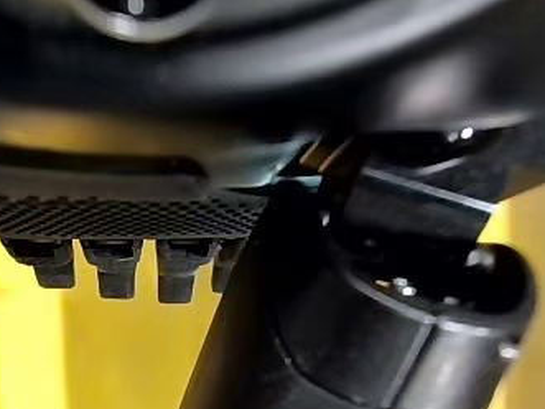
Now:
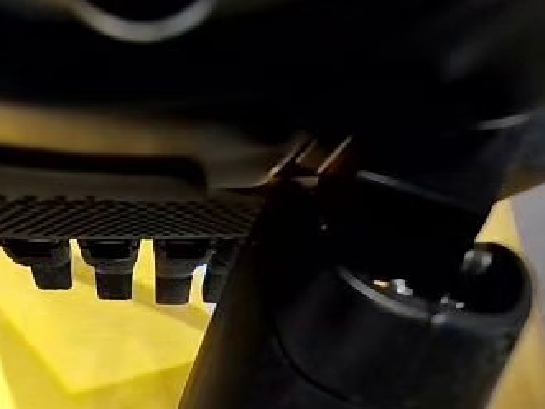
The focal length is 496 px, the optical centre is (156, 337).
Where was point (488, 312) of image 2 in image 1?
on the gripper
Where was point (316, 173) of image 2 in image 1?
on the gripper
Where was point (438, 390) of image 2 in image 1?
on the gripper
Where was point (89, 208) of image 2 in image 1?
on the gripper
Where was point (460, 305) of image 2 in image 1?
on the gripper
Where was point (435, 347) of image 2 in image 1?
on the gripper
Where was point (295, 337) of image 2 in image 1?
on the gripper
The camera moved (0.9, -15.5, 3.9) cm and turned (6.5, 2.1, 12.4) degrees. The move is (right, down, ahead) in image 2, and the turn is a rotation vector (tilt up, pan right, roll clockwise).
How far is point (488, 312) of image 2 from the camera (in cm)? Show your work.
Same point in image 1: it moves with the camera, so can't triangulate
Estimated depth ≈ 6.1 cm
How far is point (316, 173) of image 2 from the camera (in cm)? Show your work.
Same point in image 1: it moves with the camera, so can't triangulate
Estimated depth ≈ 5.9 cm
